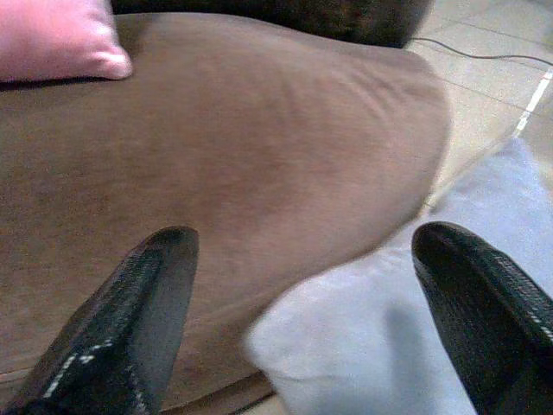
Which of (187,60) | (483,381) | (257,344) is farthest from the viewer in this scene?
(187,60)

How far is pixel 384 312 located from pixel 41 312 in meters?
0.176

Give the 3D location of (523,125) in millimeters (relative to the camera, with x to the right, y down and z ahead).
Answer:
(662, -214, 942)

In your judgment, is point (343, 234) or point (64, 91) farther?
point (64, 91)

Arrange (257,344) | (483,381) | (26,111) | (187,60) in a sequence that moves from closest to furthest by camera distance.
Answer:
(483,381) < (257,344) < (26,111) < (187,60)

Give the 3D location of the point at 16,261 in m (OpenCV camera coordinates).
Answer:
(-0.140, 0.030, 0.190)

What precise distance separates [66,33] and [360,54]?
27.3cm

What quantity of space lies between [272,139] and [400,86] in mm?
161

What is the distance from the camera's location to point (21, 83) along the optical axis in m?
0.280

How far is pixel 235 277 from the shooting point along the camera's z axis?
0.198 m

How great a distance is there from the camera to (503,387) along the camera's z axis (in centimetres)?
6.5

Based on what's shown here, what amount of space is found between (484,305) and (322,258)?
14.7 centimetres

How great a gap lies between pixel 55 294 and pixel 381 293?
0.170m

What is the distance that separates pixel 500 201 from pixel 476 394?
19.9 cm

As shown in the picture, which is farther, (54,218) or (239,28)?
(239,28)

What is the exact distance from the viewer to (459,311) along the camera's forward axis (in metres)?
0.079

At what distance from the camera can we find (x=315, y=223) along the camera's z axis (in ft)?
0.725

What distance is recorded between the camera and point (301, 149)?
0.250 m

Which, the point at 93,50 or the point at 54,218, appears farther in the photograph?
the point at 93,50

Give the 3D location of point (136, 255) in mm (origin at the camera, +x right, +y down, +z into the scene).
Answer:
(-31, 11, 78)

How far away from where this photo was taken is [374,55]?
38.1 cm

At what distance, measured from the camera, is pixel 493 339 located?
0.067 m

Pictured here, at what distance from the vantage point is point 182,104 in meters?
0.269
